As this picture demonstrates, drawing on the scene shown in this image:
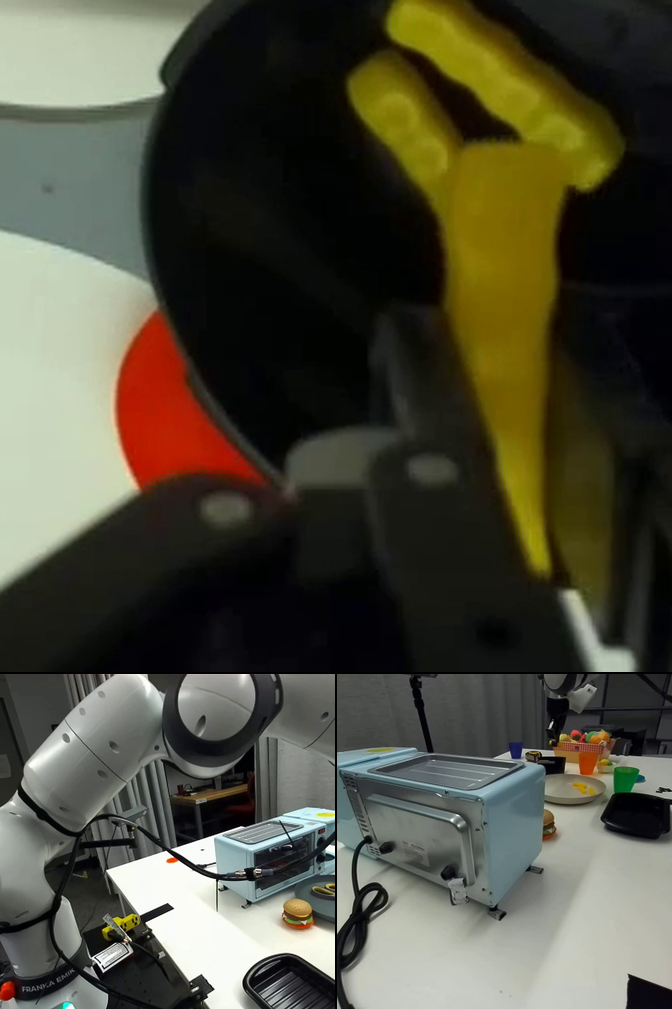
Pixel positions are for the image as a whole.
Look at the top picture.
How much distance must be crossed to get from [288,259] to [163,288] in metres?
0.039

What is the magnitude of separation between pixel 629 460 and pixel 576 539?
1.8 centimetres

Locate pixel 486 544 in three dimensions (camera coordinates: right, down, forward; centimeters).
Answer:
(1.1, 1.6, 11.5)

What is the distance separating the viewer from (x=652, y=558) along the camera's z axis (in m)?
0.132

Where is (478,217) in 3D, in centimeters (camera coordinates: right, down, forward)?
(1.7, -1.5, 18.0)

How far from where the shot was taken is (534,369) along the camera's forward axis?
168mm

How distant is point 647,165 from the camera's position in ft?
0.949

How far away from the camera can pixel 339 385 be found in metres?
0.277

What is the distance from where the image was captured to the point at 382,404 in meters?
0.159

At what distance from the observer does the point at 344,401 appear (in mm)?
274

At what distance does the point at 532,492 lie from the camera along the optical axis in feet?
0.543

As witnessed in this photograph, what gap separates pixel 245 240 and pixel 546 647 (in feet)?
0.582

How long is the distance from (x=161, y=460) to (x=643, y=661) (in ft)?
0.742

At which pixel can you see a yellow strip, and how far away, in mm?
[500, 245], 179 mm

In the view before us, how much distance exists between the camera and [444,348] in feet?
0.516

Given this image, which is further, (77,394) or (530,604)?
(77,394)
